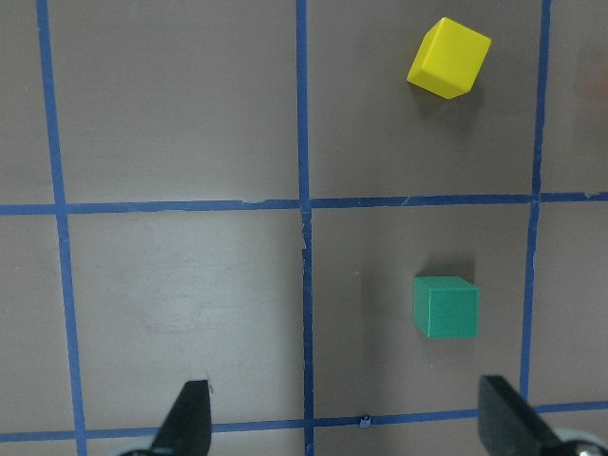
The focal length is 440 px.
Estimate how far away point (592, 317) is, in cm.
48.5
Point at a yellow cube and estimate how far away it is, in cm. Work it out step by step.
Pixel: (452, 51)
Edges: (421, 46), (477, 72)
Size in the image = sqrt((477 - 421)**2 + (72 - 46)**2) = 62 px
Actual size ~ 5.8 cm
Distance = focal length * actual size / size in the image = 440 * 5.8 / 62 = 41.2 cm
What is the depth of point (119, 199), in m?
0.433
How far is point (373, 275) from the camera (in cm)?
46.1
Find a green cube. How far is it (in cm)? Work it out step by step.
Pixel: (446, 301)
Edges: (413, 307), (478, 307)
Size in the image = 478 - 413 = 65 px
Actual size ~ 6.3 cm
Distance = focal length * actual size / size in the image = 440 * 6.3 / 65 = 42.6 cm
